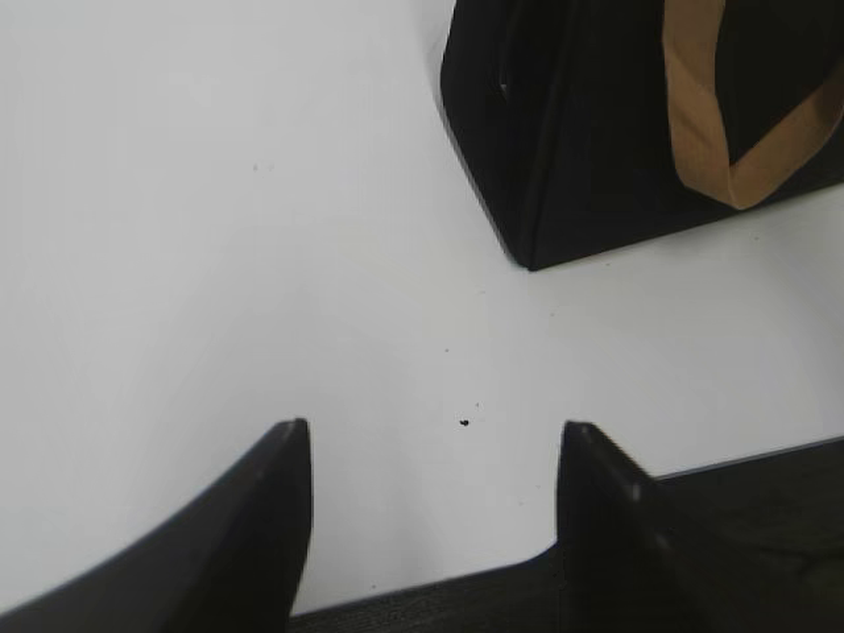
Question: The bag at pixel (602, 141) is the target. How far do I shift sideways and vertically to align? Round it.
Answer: right 8cm, up 4cm

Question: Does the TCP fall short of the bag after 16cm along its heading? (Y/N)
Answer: Y

